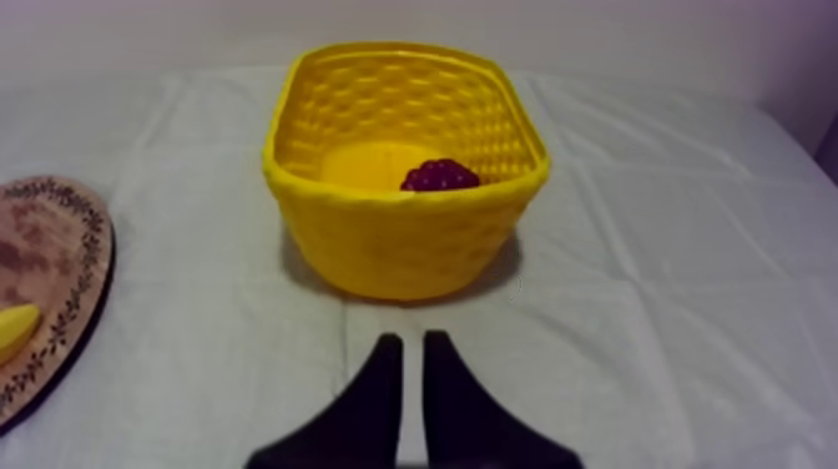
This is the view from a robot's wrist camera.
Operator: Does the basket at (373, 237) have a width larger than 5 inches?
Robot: Yes
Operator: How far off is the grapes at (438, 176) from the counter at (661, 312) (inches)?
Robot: 8.2 inches
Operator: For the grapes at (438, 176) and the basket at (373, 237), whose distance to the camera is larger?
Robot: The grapes
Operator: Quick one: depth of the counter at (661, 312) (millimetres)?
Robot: 355 millimetres
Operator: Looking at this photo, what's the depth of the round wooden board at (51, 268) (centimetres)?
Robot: 31.1 centimetres
